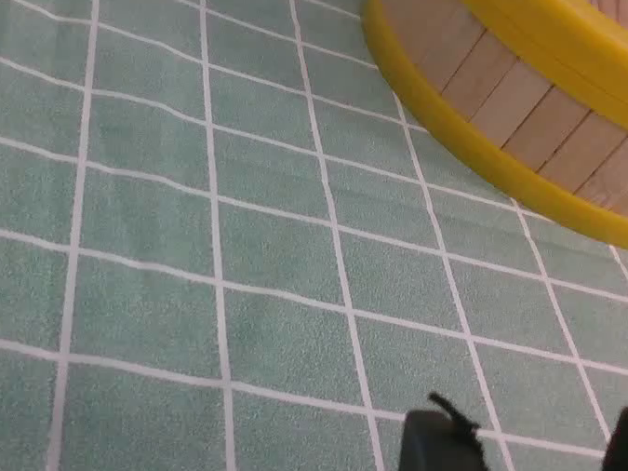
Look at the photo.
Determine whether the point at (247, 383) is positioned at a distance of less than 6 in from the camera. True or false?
False
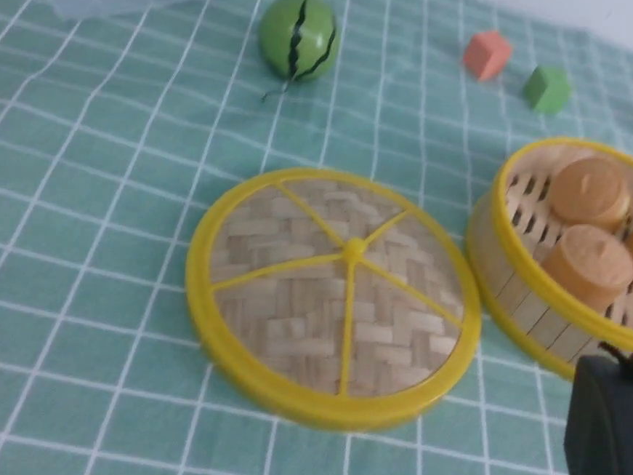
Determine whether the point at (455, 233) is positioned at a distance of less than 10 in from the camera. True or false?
False
